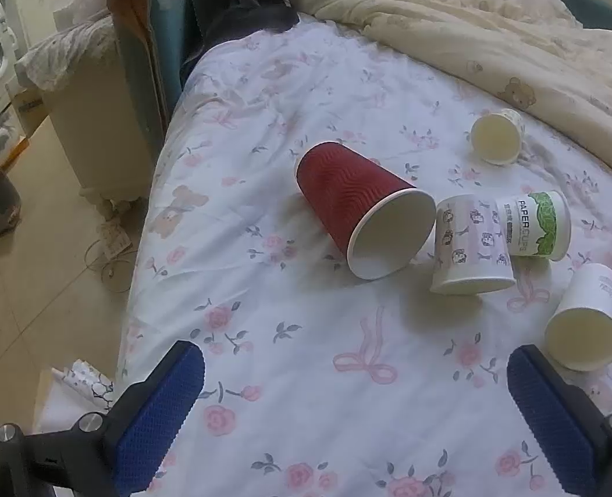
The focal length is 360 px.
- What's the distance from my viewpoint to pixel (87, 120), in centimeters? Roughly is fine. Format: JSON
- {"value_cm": 69}
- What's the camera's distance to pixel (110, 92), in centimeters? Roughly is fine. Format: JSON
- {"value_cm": 62}
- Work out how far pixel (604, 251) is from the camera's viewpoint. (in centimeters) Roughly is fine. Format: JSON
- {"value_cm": 32}
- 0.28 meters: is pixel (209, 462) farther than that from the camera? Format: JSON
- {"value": false}
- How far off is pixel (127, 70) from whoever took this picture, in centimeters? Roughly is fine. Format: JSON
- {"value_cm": 46}
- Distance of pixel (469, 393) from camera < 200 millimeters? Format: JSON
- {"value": false}
